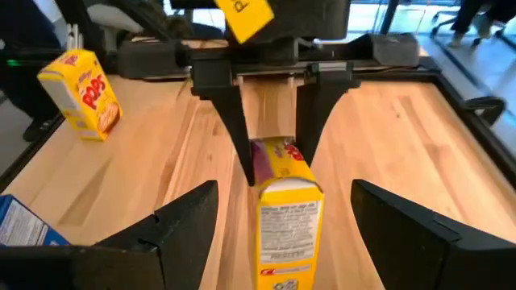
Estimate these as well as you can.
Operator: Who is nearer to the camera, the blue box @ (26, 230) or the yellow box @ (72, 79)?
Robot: The blue box, by the look of it.
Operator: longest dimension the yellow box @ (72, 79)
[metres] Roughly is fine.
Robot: I'd put the yellow box @ (72, 79) at 0.13 m.
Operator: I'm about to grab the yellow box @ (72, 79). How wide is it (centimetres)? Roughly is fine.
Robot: That'd be about 8 cm.
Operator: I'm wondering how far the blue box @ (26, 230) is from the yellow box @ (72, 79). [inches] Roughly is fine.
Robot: Somewhere around 9 in.
